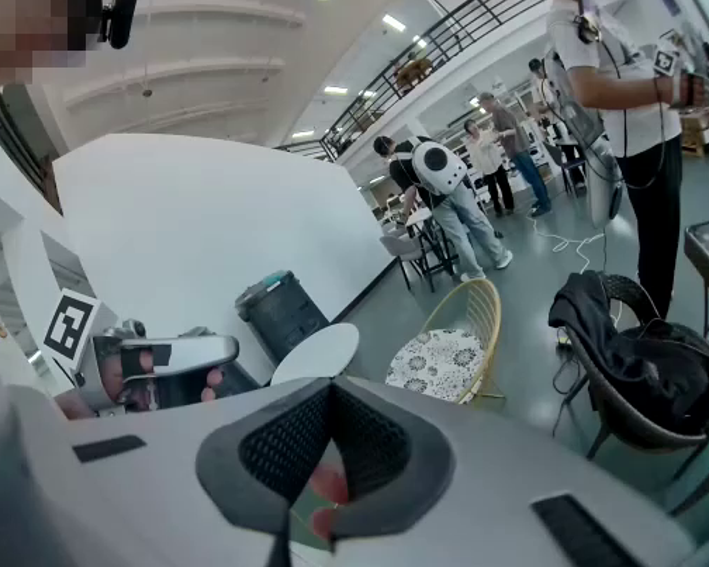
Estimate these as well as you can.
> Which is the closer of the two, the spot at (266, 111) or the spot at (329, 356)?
The spot at (329, 356)
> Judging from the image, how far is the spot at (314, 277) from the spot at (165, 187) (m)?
2.15 m
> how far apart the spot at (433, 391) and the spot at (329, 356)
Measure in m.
0.45 m
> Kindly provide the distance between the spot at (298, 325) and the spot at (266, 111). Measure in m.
7.45 m
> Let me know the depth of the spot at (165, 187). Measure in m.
1.75 m
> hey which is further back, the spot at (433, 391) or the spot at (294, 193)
The spot at (294, 193)
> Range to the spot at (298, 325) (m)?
1.74 m
